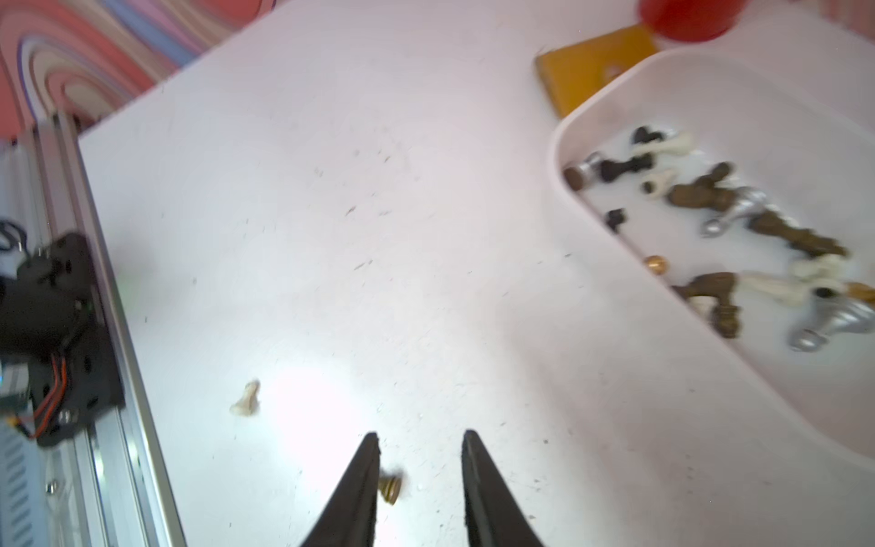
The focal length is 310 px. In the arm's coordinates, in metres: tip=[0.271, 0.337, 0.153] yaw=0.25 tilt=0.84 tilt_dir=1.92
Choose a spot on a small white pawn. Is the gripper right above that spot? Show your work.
Small white pawn: pixel (679, 145)
Spot straight below the gripper: (444, 420)
Offset right in the picture ≈ 0.209 m
Offset up in the picture ≈ 0.207 m
Picture right, in the arm's axes = (cos(yaw), sin(yaw)) = (cos(0.25), sin(0.25)) = (0.969, 0.247)
Picture up, in the arm's axes = (-sin(yaw), cos(yaw)) = (-0.247, 0.969)
Move = offset right × picture right + offset up × picture up = 0.209 × (0.969, 0.247) + 0.207 × (-0.247, 0.969) = (0.151, 0.252) m
Target = tip + move = (0.271, 0.337) + (0.151, 0.252) = (0.422, 0.589) m
Length of the move = √(0.151² + 0.252²) = 0.294 m
Lined up (within 0.02 m)? 0.294 ≥ 0.02, so no
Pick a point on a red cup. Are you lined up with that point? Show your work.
Red cup: pixel (681, 19)
Spot straight below the gripper: (444, 420)
Offset right in the picture ≈ 0.243 m
Offset up in the picture ≈ 0.341 m
Picture right, in the arm's axes = (cos(yaw), sin(yaw)) = (cos(0.25), sin(0.25)) = (0.969, 0.247)
Picture up, in the arm's axes = (-sin(yaw), cos(yaw)) = (-0.247, 0.969)
Move = offset right × picture right + offset up × picture up = 0.243 × (0.969, 0.247) + 0.341 × (-0.247, 0.969) = (0.151, 0.390) m
Target = tip + move = (0.271, 0.337) + (0.151, 0.390) = (0.422, 0.727) m
Length of the move = √(0.151² + 0.390²) = 0.418 m
Lined up (within 0.02 m)? 0.418 ≥ 0.02, so no
